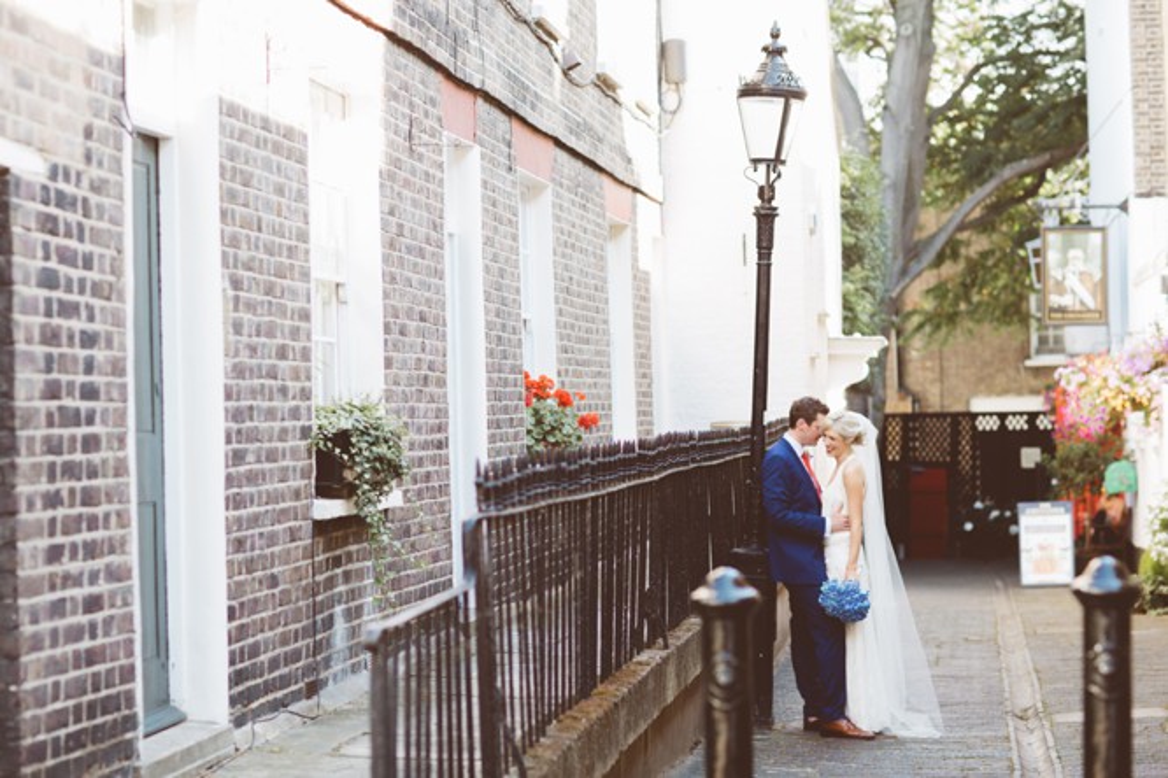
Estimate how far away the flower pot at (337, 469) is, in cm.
834.4
